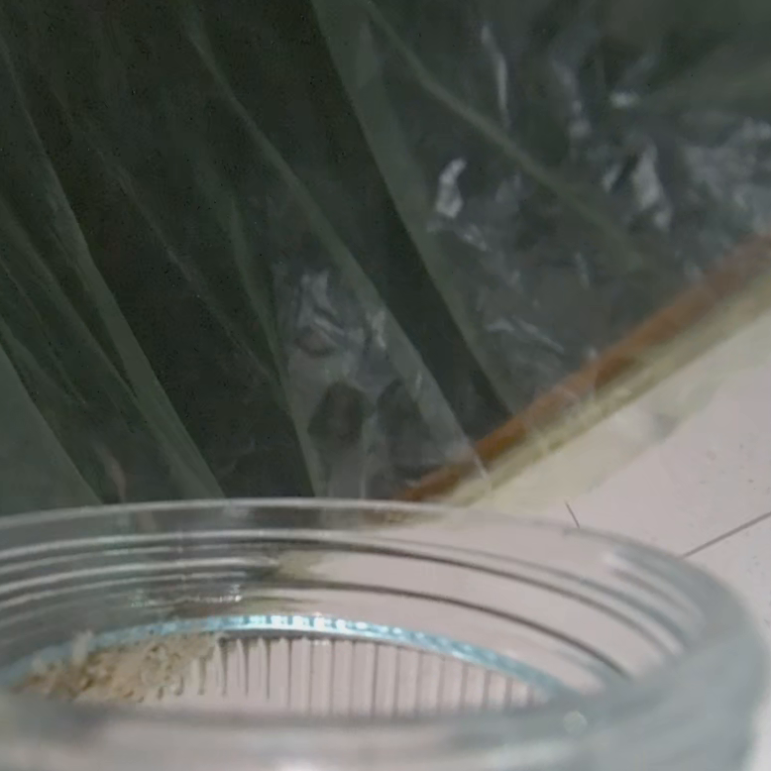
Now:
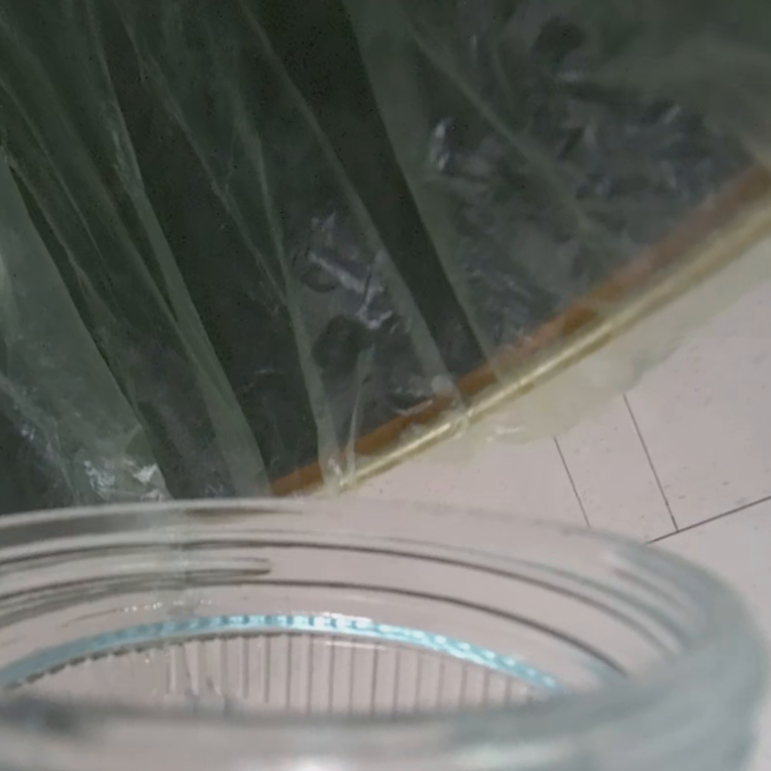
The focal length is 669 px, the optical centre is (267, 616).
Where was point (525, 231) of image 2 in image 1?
[555, 274]
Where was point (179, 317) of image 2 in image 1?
[146, 394]
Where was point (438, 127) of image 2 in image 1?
[445, 173]
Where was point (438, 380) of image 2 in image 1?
[453, 445]
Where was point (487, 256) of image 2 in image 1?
[510, 304]
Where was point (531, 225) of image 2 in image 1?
[562, 267]
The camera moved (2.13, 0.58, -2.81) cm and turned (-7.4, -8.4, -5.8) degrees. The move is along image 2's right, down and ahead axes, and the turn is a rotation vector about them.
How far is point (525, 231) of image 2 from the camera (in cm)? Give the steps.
Same point in image 1: (555, 274)
Lens distortion: small, but non-square pixels can throw off triangulation
Depth by eye ≈ 12.3 cm
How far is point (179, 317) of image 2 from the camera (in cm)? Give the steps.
Same point in image 1: (146, 394)
Lens distortion: small, but non-square pixels can throw off triangulation
Depth by eye ≈ 16.1 cm
